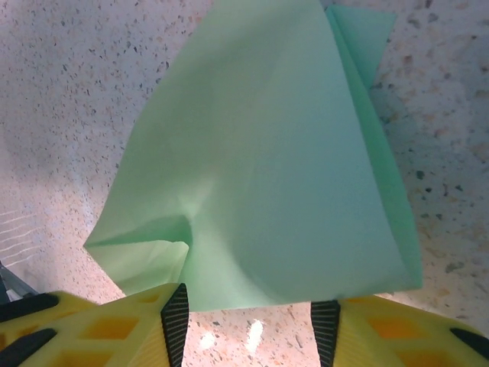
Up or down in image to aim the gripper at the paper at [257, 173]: up
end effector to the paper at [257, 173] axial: 4.7 centimetres
